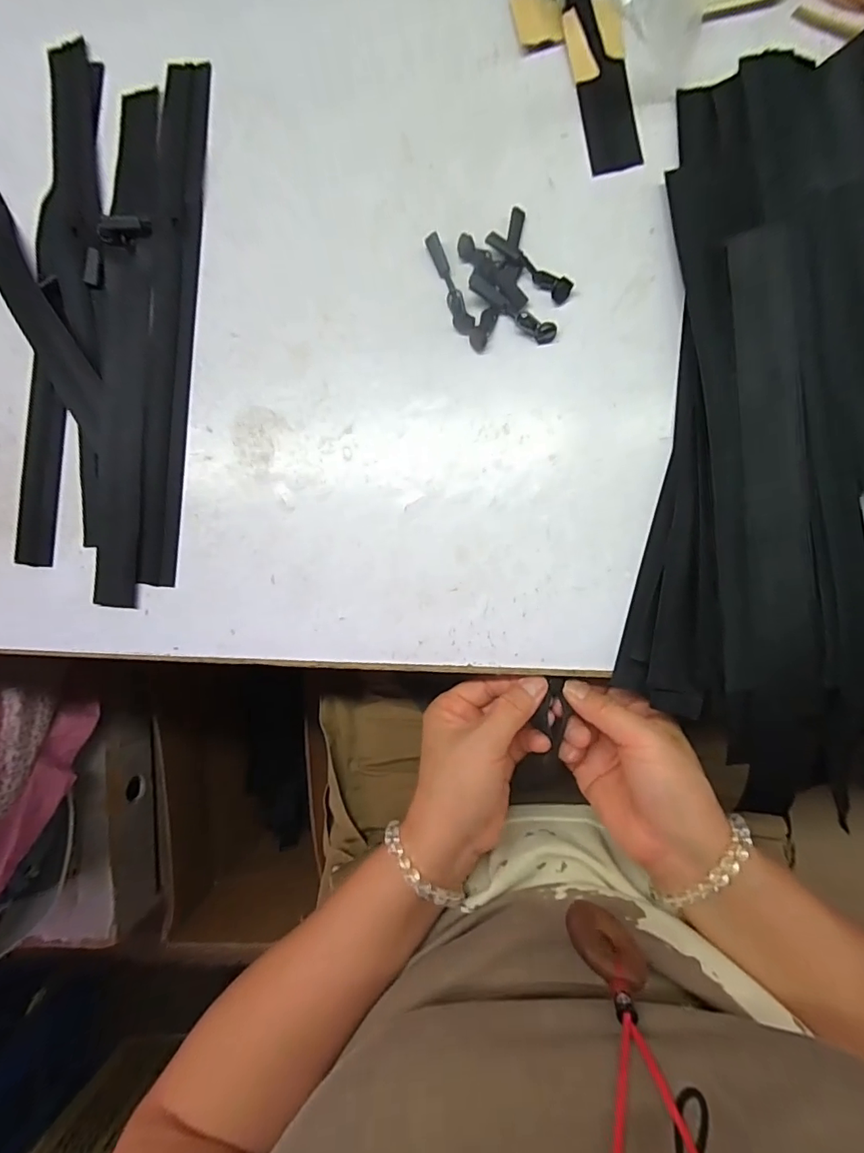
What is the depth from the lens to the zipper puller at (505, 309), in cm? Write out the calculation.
Edges: (469, 283), (554, 339)
Real size across the view ~ 6.3 cm
Apparent size = sqrt((554 - 469)**2 + (339 - 283)**2) = 102 px
Focal length ~ 490 px
Depth = focal length * real size / apparent size = 490 * 6.3 / 102 = 30.3 cm
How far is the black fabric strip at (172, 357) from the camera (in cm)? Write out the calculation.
Edges: (188, 63), (156, 587)
Real size across the view ~ 35.9 cm
Apparent size = sqrt((188 - 156)**2 + (587 - 63)**2) = 525 px
Depth = focal length * real size / apparent size = 490 * 35.9 / 525 = 33.5 cm
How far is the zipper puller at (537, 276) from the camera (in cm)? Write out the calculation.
Edges: (486, 235), (569, 297)
Real size across the view ~ 6.3 cm
Apparent size = sqrt((569 - 486)**2 + (297 - 235)**2) = 104 px
Depth = focal length * real size / apparent size = 490 * 6.3 / 104 = 29.7 cm
